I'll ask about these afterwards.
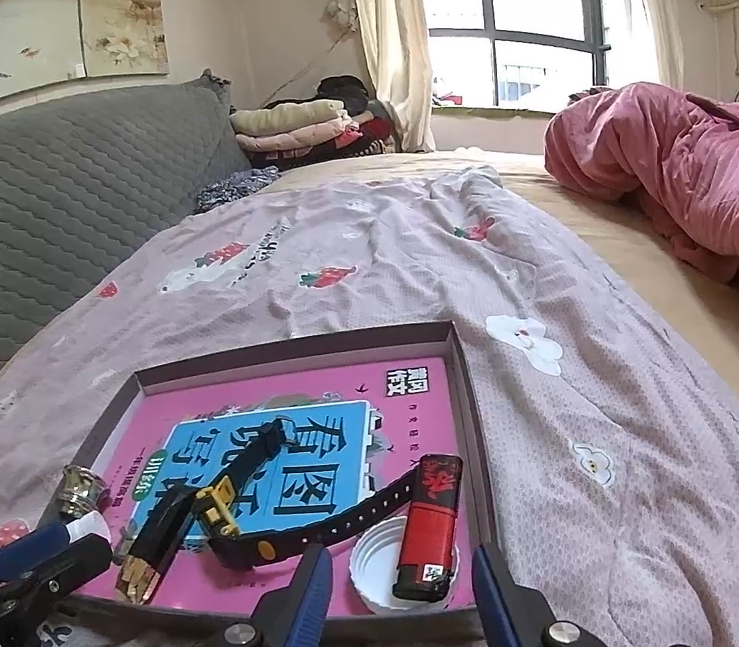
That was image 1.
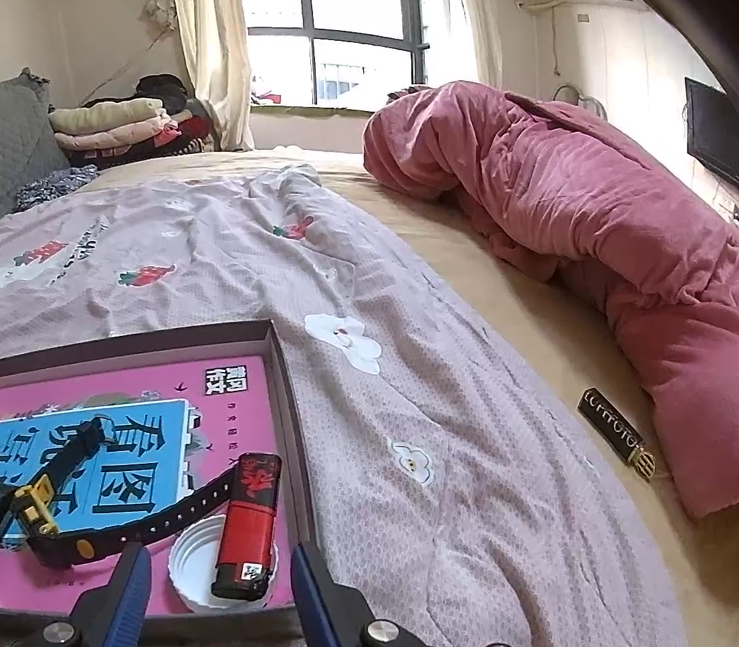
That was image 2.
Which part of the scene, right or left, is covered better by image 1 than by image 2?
left
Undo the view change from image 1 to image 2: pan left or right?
left
